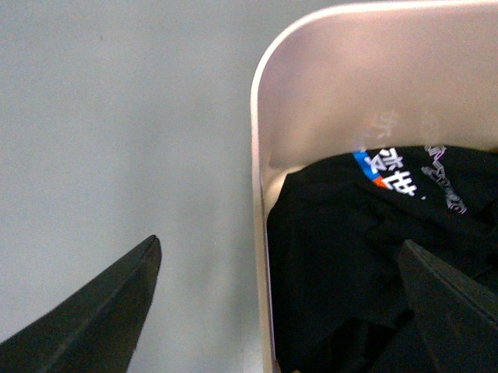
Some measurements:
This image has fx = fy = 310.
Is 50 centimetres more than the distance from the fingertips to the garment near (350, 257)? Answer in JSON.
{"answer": true}
